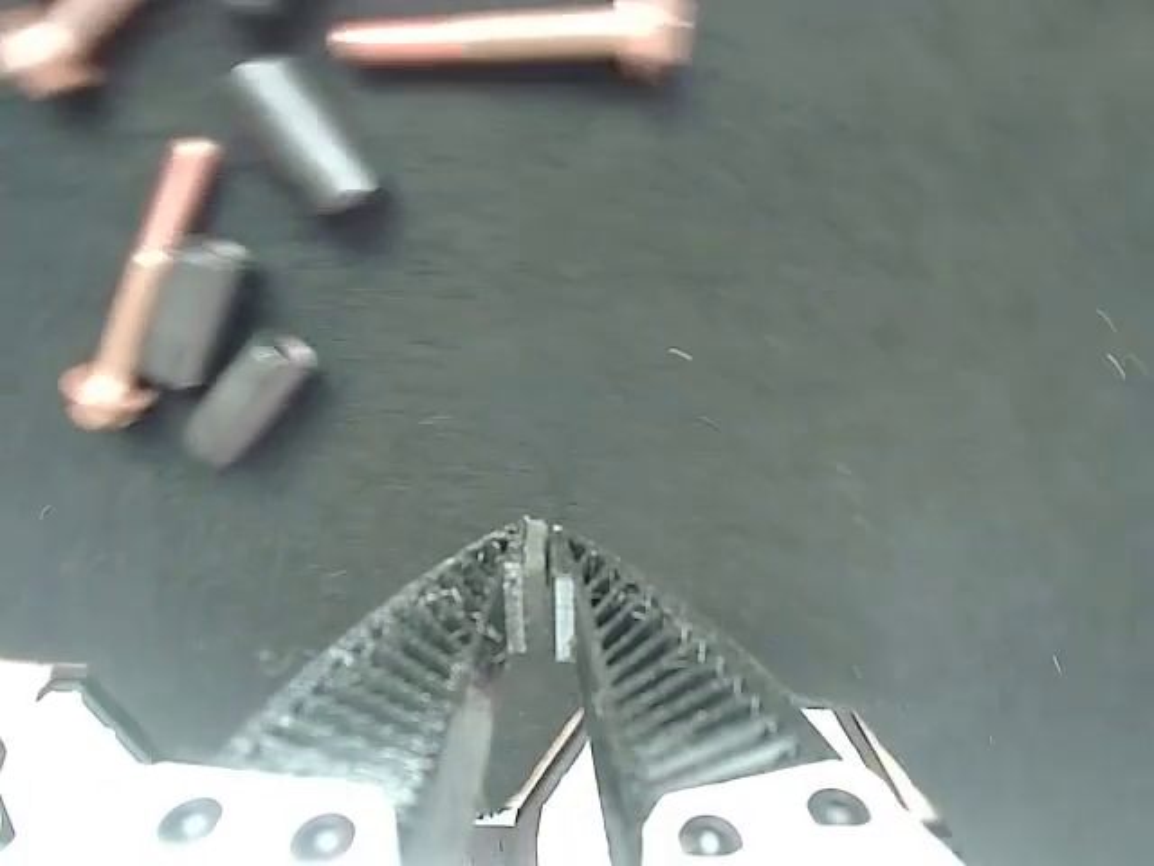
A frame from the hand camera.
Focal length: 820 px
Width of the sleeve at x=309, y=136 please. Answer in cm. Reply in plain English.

The sleeve at x=309, y=136 is roughly 1.9 cm across.

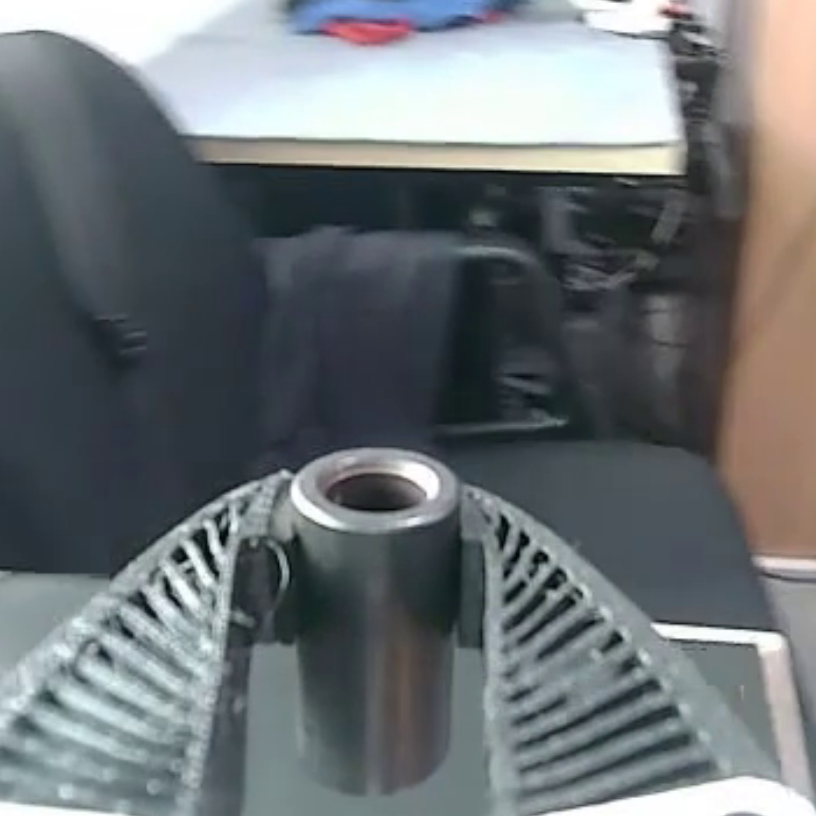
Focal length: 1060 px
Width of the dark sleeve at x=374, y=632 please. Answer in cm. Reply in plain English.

The dark sleeve at x=374, y=632 is roughly 1.9 cm across.

